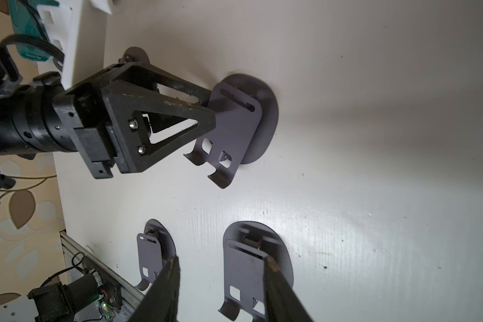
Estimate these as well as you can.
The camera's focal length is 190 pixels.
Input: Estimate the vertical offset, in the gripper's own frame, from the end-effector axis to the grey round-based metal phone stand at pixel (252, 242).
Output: In the gripper frame, the vertical correction needed to align with the grey round-based metal phone stand at pixel (252, 242) is 7.0 cm down.
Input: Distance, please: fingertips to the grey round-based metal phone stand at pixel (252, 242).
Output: The Euclidean distance from the gripper fingertips to the grey round-based metal phone stand at pixel (252, 242) is 11.1 cm.
